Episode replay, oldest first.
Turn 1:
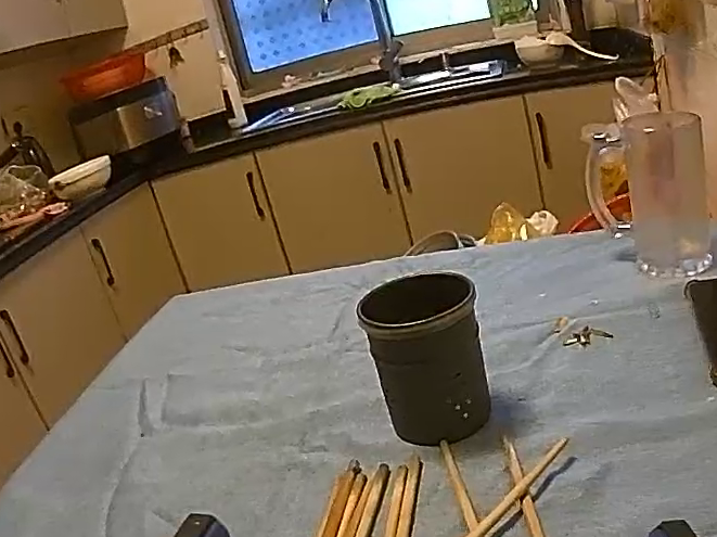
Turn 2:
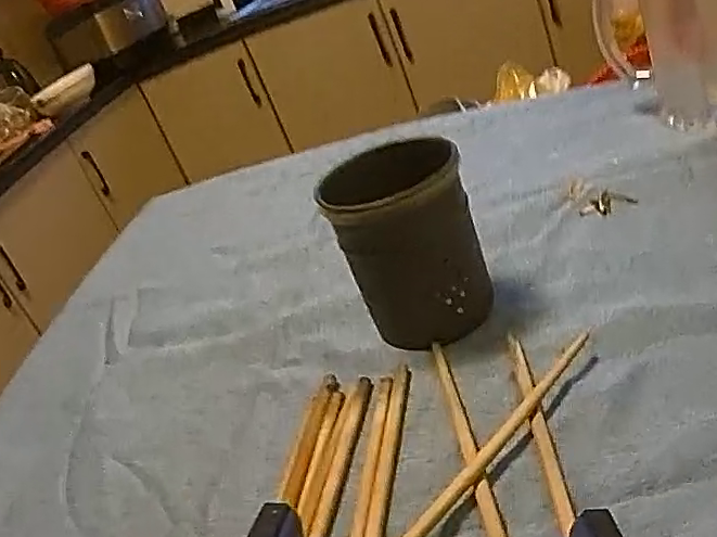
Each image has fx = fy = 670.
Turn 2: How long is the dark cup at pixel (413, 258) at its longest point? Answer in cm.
12.1 centimetres
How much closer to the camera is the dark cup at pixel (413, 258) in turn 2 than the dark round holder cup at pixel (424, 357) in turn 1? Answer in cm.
8.5 centimetres
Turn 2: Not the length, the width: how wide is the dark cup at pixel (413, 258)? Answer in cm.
7.2 centimetres
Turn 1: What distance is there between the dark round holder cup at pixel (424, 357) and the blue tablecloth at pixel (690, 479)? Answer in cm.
18.4 centimetres
